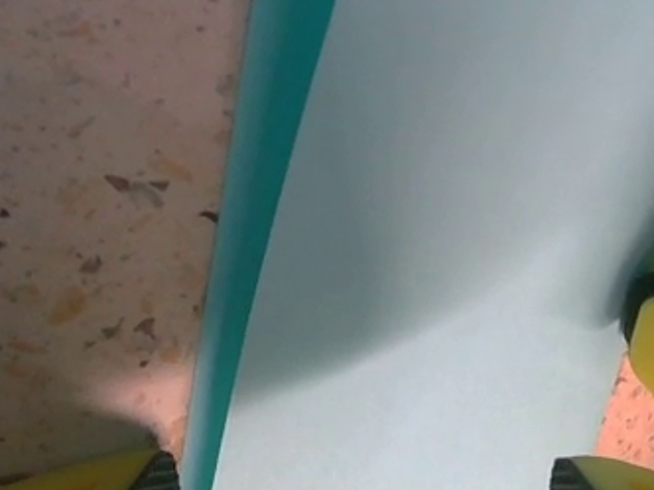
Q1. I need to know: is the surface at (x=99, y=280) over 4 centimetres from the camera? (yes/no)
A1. yes

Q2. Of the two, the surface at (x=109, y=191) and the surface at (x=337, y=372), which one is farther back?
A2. surface at (x=337, y=372)

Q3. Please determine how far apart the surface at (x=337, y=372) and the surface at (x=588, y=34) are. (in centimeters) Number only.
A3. 6.0

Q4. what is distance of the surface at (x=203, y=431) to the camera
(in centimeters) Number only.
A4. 9.7

